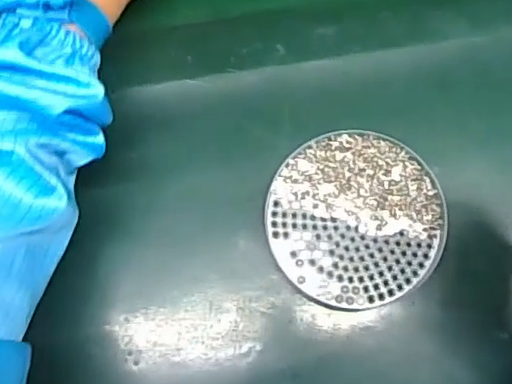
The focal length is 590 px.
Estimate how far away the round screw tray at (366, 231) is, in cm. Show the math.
Edges: (264, 220), (447, 220)
Real size ~ 11.9 cm
Size in pixels = 447 - 264 = 183 px
Distance from the camera = focal length * real size / size in pixels = 590 * 11.9 / 183 = 38.4 cm
